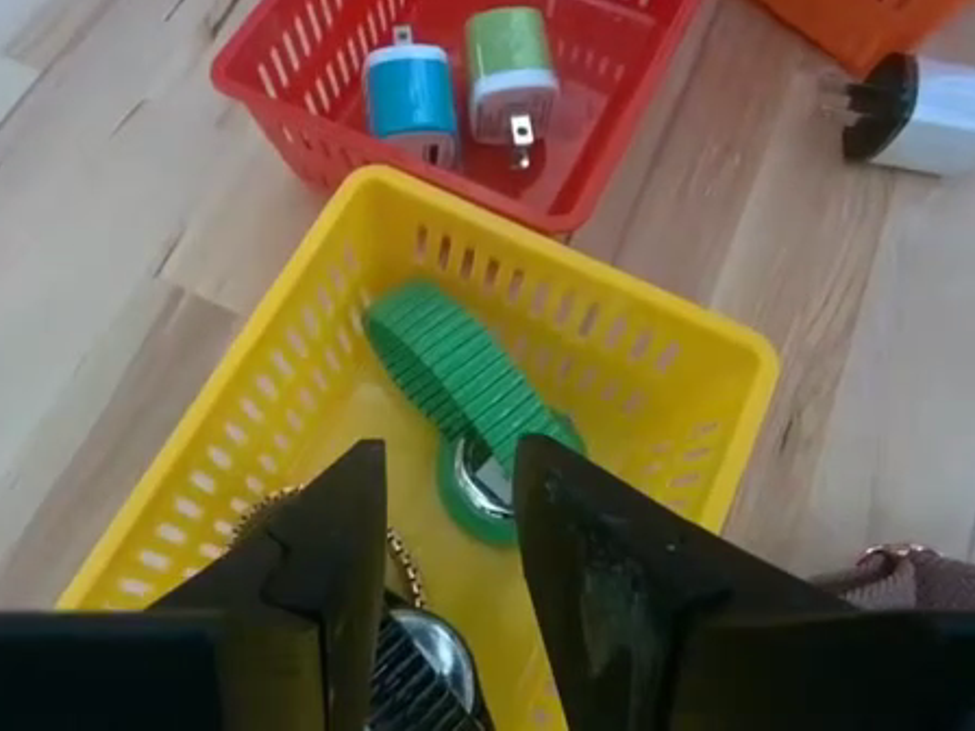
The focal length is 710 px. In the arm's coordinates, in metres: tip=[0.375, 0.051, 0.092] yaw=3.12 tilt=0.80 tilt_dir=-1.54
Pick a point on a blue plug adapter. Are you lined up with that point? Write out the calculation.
Blue plug adapter: at (410, 92)
Spot straight below the gripper: (448, 566)
Gap right in the image ≈ -0.008 m
Gap up in the image ≈ 0.139 m
Image right, in the arm's axes = (cos(yaw), sin(yaw)) = (cos(3.12), sin(3.12)) = (-1.000, 0.022)
Image up, in the arm's axes = (-sin(yaw), cos(yaw)) = (-0.022, -1.000)
Move = gap right * image right + gap up * image up = -0.008 * (-1.000, 0.022) + 0.139 * (-0.022, -1.000) = (0.005, -0.139) m
New position = tip + move = (0.375, 0.051) + (0.005, -0.139) = (0.380, -0.088) m
Distance to move = sqrt(0.005^2 + (-0.139)^2) = 0.139 m
Lined up (within 0.02 m)? 0.139 >= 0.02, so no
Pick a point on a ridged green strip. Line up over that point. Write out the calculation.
Ridged green strip: at (458, 362)
Spot straight below the gripper: (448, 566)
Gap right in the image ≈ 0.003 m
Gap up in the image ≈ 0.043 m
Image right, in the arm's axes = (cos(yaw), sin(yaw)) = (cos(3.12), sin(3.12)) = (-1.000, 0.022)
Image up, in the arm's axes = (-sin(yaw), cos(yaw)) = (-0.022, -1.000)
Move = gap right * image right + gap up * image up = 0.003 * (-1.000, 0.022) + 0.043 * (-0.022, -1.000) = (-0.004, -0.043) m
New position = tip + move = (0.375, 0.051) + (-0.004, -0.043) = (0.371, 0.008) m
Distance to move = sqrt((-0.004)^2 + (-0.043)^2) = 0.043 m
Lined up before moving (within 0.02 m)? 0.043 >= 0.02, so no
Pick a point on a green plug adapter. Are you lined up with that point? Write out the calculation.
Green plug adapter: at (512, 57)
Spot straight below the gripper: (448, 566)
Gap right in the image ≈ 0.025 m
Gap up in the image ≈ 0.152 m
Image right, in the arm's axes = (cos(yaw), sin(yaw)) = (cos(3.12), sin(3.12)) = (-1.000, 0.022)
Image up, in the arm's axes = (-sin(yaw), cos(yaw)) = (-0.022, -1.000)
Move = gap right * image right + gap up * image up = 0.025 * (-1.000, 0.022) + 0.152 * (-0.022, -1.000) = (-0.028, -0.151) m
New position = tip + move = (0.375, 0.051) + (-0.028, -0.151) = (0.347, -0.100) m
Distance to move = sqrt((-0.028)^2 + (-0.151)^2) = 0.154 m
Lined up (within 0.02 m)? 0.154 >= 0.02, so no
